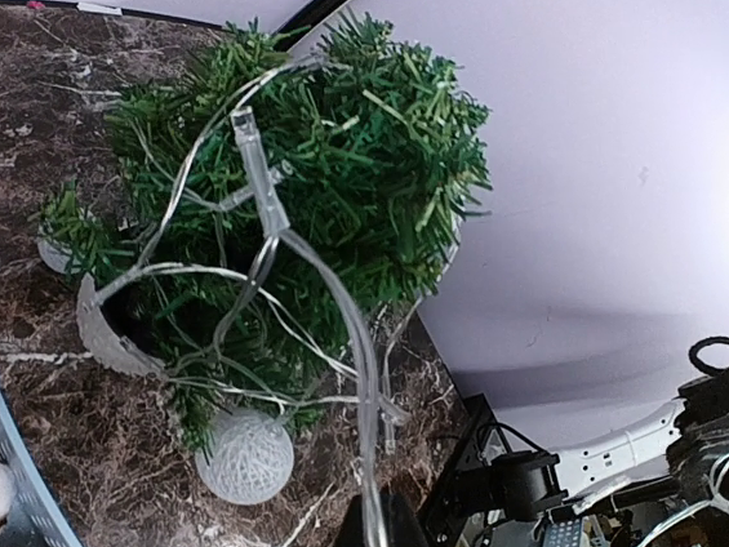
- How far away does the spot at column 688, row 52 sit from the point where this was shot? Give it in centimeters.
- 44.6 centimeters, roughly.
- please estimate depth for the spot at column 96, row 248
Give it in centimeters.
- 15.9 centimeters.
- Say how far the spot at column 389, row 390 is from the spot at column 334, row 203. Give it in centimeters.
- I get 42.5 centimeters.
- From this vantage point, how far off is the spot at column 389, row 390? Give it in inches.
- Around 21.2 inches.
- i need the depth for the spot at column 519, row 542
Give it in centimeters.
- Somewhere near 62.6 centimeters.
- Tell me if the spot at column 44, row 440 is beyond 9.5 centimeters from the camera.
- yep
